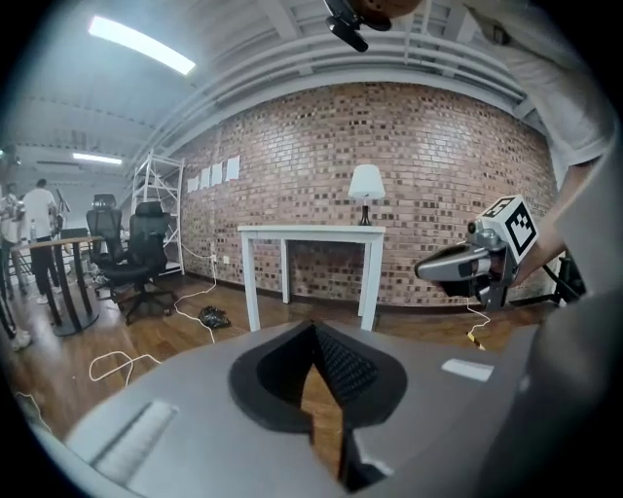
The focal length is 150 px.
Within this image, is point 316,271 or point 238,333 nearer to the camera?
point 238,333

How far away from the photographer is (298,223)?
4.467 ft

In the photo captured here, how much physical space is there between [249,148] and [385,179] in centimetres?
150.0

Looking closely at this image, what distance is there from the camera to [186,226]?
189.5cm

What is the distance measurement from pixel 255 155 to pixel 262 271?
4.292ft

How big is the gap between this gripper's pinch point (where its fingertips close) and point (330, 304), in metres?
1.350

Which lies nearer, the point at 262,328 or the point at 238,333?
the point at 238,333

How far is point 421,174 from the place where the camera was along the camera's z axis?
39.51 inches

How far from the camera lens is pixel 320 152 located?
1225mm

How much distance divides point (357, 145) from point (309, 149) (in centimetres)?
45.6

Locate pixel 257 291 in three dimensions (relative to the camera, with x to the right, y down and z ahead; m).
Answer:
(-0.612, 0.497, 1.581)

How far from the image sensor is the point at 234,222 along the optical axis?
1.586 m

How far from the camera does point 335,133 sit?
1.165 metres

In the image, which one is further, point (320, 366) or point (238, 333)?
point (238, 333)

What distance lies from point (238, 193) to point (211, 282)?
128.2cm

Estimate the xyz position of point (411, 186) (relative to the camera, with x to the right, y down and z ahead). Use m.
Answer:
(0.843, -0.521, 1.043)

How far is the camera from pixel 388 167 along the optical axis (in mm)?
1078

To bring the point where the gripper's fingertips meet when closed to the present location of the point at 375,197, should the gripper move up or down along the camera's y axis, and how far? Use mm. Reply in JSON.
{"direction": "up", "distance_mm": 363}

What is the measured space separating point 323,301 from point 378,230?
0.985 metres

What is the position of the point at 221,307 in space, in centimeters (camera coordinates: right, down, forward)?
(-86.6, 58.1, 123.1)

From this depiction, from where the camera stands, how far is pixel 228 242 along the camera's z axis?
1643 millimetres

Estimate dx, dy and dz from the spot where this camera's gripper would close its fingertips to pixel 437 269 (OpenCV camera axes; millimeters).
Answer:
(163, -23, 52)

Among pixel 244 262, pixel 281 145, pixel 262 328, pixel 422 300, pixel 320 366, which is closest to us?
pixel 320 366

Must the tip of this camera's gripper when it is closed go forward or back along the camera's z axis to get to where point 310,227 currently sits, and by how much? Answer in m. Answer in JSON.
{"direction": "forward", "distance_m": 0.582}

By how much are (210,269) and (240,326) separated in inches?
47.82

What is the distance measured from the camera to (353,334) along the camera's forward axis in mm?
83

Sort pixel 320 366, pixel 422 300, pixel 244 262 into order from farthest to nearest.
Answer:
pixel 422 300 > pixel 244 262 > pixel 320 366
